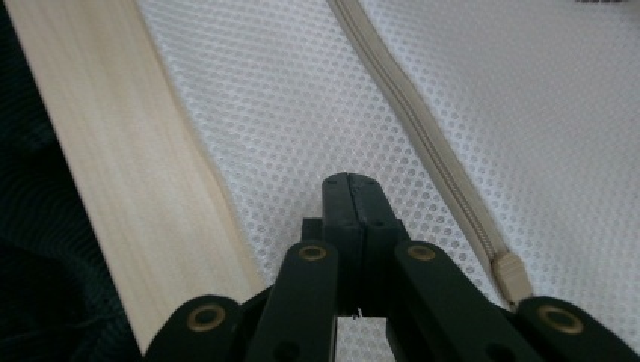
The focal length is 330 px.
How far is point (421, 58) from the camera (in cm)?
14.0
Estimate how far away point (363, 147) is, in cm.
13.3
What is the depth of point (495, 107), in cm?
13.7
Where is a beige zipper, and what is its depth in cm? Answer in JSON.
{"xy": [421, 142], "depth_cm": 13.3}
